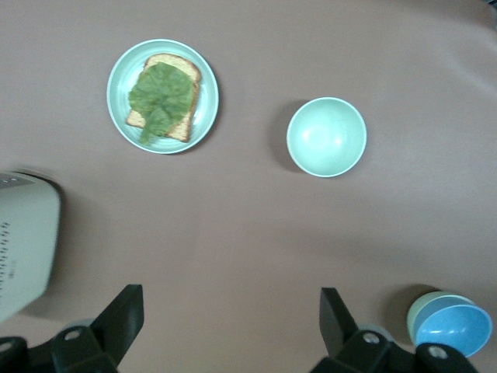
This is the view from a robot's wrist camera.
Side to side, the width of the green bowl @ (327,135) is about 13.6 cm.
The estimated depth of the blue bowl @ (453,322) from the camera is 58.2 cm.
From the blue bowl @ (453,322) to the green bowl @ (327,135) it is 44.0 cm.
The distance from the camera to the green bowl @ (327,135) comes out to 55.6 cm.
